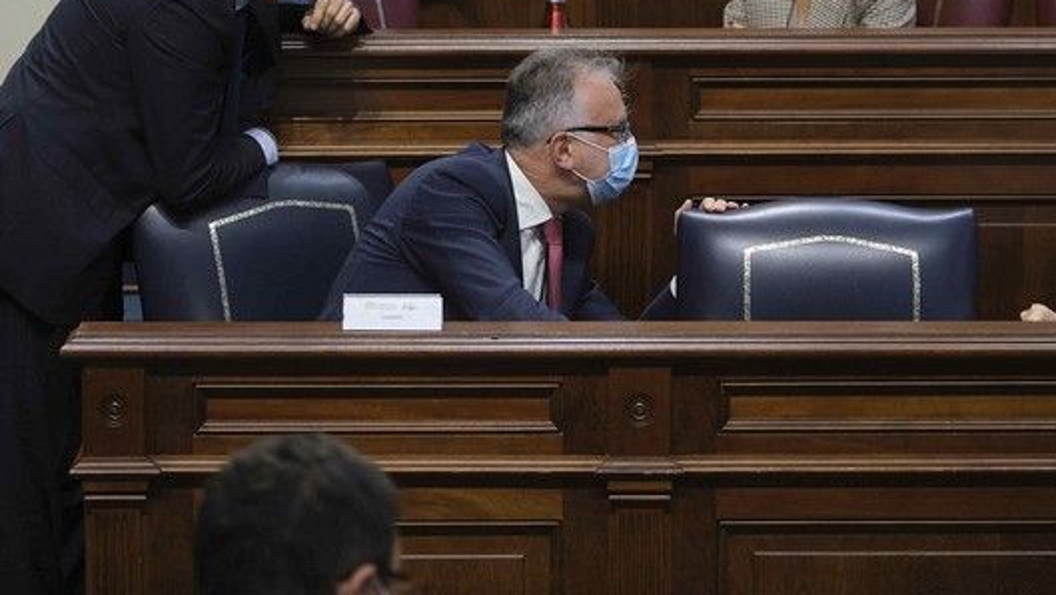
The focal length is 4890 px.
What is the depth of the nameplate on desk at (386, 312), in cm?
566.0
